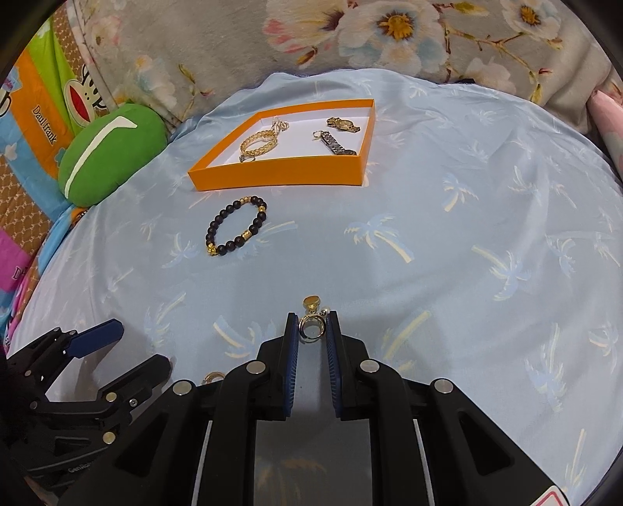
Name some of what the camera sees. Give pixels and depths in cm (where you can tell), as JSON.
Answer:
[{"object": "gold ring", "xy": [310, 326]}, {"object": "orange box", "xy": [280, 171], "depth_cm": 22.1}]

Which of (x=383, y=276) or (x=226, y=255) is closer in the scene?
(x=383, y=276)

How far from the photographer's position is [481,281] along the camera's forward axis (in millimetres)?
125

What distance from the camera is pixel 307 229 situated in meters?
0.19

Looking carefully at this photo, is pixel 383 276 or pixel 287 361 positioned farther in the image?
pixel 383 276

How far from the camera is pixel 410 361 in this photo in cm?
10.9

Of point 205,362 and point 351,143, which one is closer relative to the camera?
point 205,362

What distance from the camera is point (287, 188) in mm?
230

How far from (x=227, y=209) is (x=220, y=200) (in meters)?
0.04

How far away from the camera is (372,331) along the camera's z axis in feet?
0.41

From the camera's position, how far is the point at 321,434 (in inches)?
3.69

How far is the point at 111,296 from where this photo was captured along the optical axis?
18.4 centimetres

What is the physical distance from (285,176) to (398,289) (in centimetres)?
15.4

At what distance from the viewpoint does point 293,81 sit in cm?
35.5

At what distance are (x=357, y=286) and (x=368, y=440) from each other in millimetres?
89

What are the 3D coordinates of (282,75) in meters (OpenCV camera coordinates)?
(-0.062, -0.377, 0.379)

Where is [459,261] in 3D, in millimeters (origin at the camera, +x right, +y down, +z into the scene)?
(97, 0, 139)

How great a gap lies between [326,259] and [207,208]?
6.17 inches
